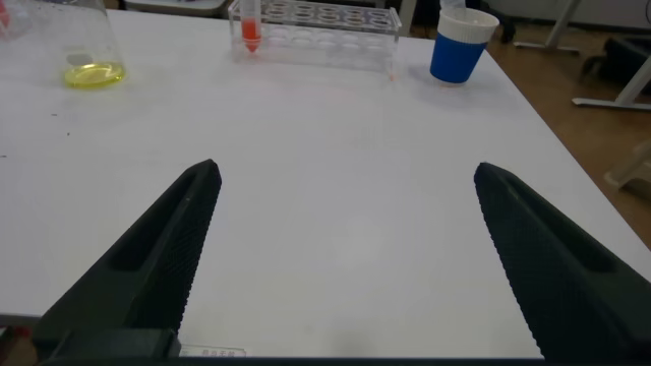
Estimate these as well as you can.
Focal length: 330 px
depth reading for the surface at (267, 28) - 49.9 cm.
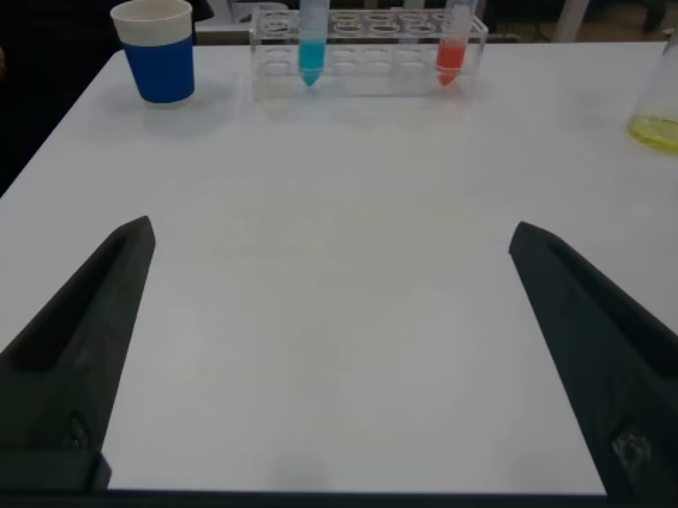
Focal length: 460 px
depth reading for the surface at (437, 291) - 31.0 cm.
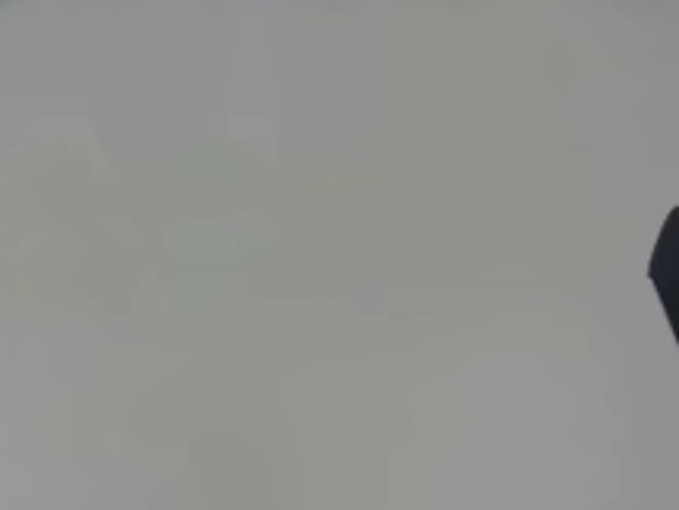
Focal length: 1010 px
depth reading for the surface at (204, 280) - 32.5 cm.
